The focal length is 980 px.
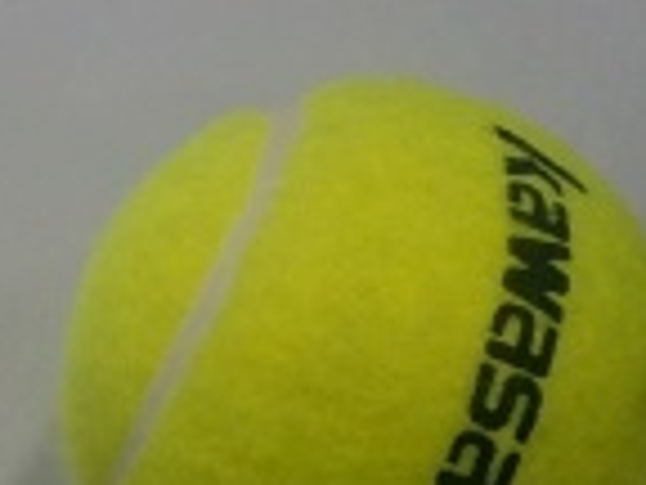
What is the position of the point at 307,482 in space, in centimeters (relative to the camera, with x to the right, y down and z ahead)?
(-0.1, 1.9, 7.8)

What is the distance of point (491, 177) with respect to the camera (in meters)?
0.087

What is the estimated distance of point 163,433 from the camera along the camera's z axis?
83mm

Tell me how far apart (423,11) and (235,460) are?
0.406 ft

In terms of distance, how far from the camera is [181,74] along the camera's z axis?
0.168 m

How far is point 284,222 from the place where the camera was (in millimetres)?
84

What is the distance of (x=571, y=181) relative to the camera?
0.092 m

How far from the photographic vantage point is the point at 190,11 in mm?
175

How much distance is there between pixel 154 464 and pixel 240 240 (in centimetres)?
2.1

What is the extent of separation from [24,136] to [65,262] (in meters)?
0.024

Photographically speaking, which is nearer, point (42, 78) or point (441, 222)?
point (441, 222)

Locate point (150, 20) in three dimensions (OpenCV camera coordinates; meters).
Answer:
(-0.031, -0.039, 0.173)

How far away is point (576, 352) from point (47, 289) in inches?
3.47

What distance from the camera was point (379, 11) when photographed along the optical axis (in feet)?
0.599

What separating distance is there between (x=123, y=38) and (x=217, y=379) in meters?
0.104

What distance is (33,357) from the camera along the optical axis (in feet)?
0.455

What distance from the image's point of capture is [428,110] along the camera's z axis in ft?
0.309

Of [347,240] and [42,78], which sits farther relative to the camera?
[42,78]

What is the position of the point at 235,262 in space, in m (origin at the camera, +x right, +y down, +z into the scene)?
(-0.008, 0.002, 0.083)

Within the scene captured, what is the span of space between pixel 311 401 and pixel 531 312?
0.020 metres
